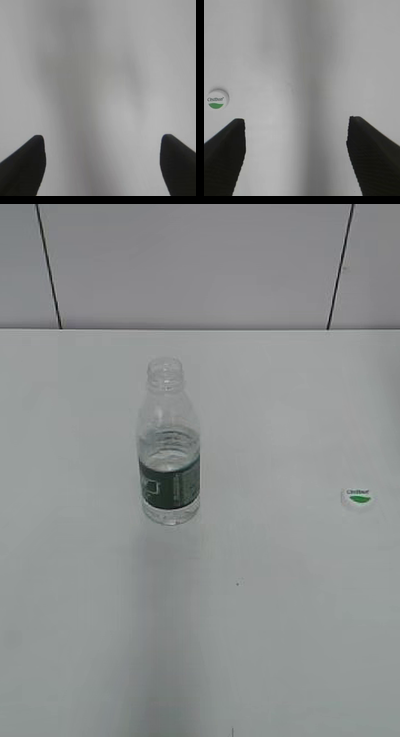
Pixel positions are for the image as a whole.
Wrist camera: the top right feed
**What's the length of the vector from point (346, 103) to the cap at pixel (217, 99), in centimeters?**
roughly 19.5 centimeters

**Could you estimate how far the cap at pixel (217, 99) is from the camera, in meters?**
roughly 0.297 meters

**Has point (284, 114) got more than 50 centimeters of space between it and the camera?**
no

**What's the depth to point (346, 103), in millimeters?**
roughly 312 millimeters

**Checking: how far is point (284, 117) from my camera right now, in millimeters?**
roughly 311 millimeters

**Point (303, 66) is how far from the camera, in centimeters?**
roughly 29.5 centimeters

